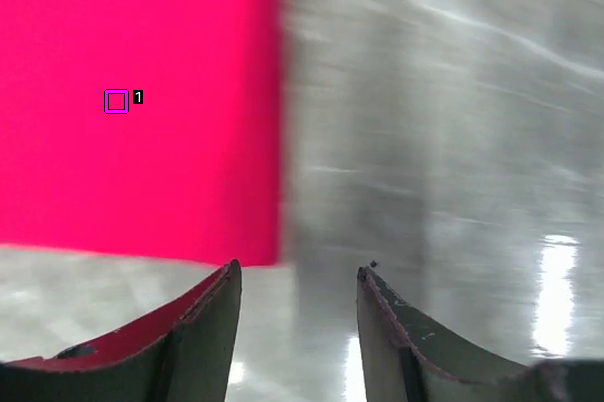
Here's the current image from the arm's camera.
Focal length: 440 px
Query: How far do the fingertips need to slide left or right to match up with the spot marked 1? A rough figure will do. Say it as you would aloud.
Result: Left: nine centimetres.
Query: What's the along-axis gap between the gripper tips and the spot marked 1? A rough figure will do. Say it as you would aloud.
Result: Ten centimetres.
